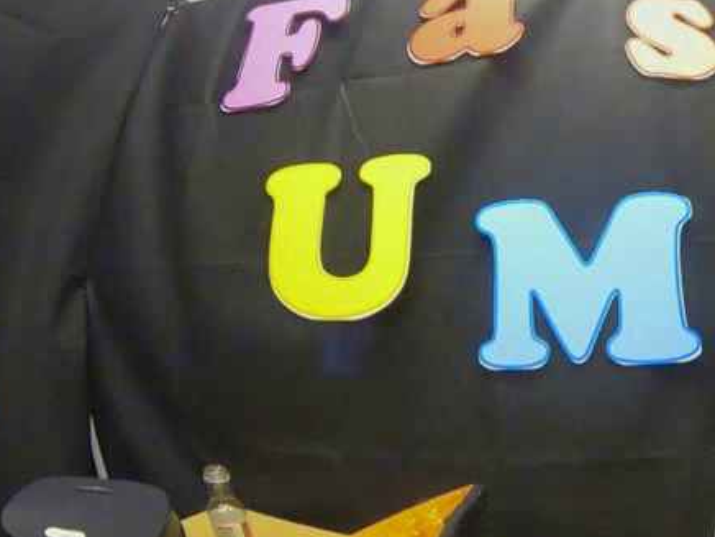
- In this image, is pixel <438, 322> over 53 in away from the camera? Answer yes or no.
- no
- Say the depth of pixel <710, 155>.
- 27.3 in or so.
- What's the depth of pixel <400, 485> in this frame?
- Pixel <400, 485> sits about 32.9 in away.
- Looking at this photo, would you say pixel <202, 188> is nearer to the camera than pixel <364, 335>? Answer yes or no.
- no
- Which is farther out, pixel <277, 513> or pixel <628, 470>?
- Pixel <277, 513> is further.
